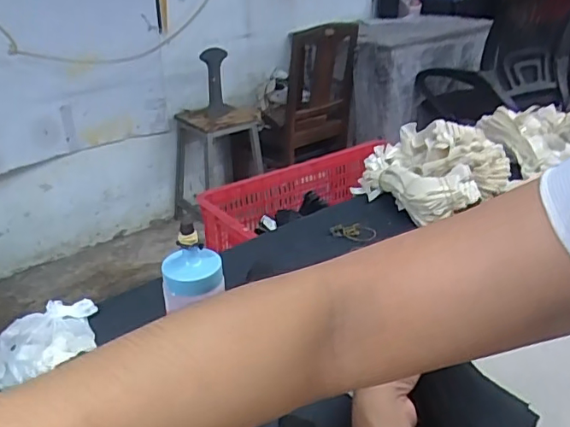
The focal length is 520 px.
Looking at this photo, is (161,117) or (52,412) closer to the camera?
(52,412)

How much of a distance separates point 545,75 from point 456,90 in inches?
14.45

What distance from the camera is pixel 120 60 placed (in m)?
1.713

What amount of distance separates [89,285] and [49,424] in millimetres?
1800

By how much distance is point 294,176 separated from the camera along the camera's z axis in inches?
51.79

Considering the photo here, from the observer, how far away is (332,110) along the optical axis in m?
2.245

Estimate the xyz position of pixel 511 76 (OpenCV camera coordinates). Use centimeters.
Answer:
(87.0, -52.9, 207.6)

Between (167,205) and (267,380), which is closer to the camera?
(267,380)

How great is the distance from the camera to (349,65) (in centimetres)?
228.8

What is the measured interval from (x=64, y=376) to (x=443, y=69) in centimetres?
236.6

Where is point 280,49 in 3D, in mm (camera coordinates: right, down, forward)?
(-24, -854, 2718)

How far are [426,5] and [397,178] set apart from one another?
7.164 feet

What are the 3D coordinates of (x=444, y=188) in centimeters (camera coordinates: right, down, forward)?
(23.2, -3.7, 77.6)

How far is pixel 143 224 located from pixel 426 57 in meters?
1.414

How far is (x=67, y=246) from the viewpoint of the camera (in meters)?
2.077

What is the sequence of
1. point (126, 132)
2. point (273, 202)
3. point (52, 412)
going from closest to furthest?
point (52, 412), point (273, 202), point (126, 132)

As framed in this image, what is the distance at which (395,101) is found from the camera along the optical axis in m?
2.228

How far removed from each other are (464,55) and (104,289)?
1.833 meters

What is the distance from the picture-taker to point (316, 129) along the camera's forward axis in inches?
88.68

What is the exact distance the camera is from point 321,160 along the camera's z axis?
1362 mm

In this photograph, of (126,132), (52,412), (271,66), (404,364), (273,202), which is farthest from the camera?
(271,66)

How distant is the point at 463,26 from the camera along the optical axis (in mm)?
2484

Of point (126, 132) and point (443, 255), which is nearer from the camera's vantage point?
point (443, 255)
